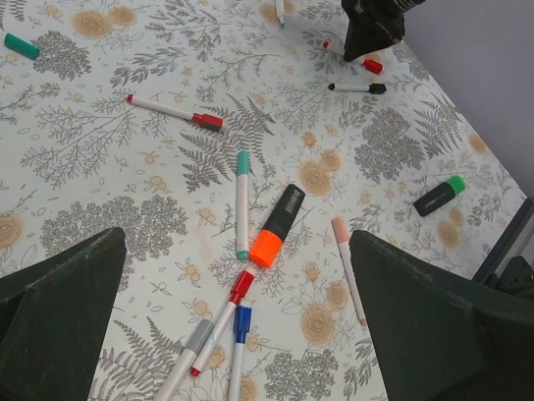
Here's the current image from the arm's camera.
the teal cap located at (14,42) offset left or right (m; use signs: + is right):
-0.225
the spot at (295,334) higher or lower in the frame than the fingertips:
lower
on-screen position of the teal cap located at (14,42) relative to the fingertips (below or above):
above
